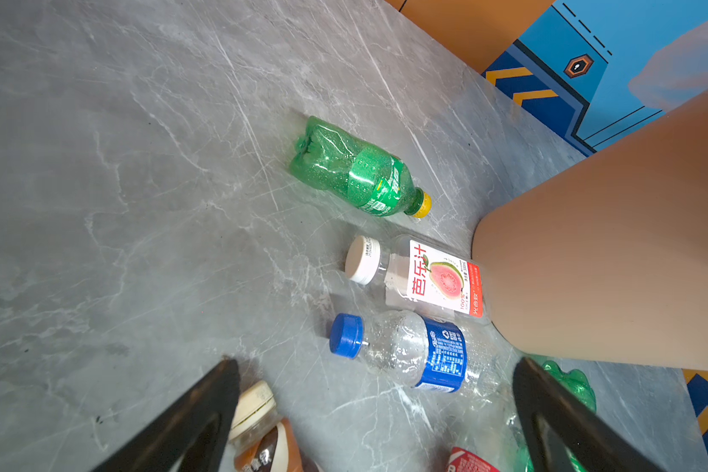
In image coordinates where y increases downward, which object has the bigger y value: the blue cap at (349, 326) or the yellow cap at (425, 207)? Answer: The blue cap
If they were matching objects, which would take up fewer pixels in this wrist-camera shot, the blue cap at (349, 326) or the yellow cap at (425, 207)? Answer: The yellow cap
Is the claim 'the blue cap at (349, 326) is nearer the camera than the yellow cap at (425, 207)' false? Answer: No
